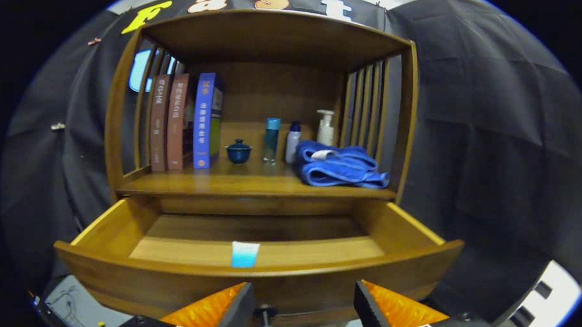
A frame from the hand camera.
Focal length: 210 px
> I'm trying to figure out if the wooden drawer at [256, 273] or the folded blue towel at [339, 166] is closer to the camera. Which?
The wooden drawer is in front.
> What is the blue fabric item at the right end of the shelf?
towel
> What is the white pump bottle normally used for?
dispensing liquid
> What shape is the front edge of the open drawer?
long and curved
